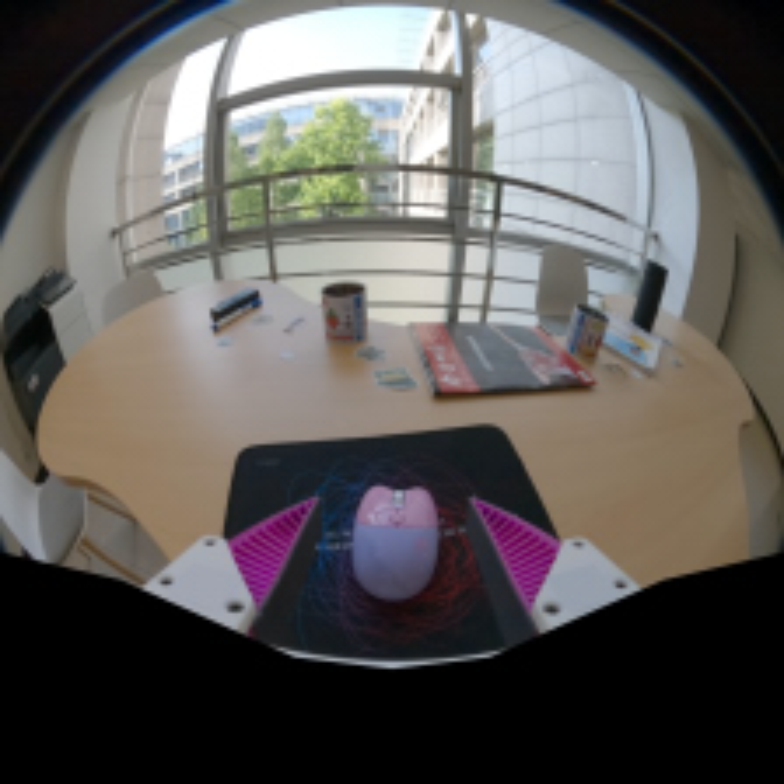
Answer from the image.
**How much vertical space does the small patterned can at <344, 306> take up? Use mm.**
Roughly 83 mm

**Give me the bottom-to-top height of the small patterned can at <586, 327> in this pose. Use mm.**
Roughly 87 mm

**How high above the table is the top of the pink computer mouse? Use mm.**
Roughly 40 mm

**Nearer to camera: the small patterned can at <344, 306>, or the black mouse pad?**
The black mouse pad

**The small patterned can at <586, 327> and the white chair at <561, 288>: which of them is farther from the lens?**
The white chair

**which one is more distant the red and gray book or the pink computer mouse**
The red and gray book

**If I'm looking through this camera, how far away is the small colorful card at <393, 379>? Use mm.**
Roughly 419 mm

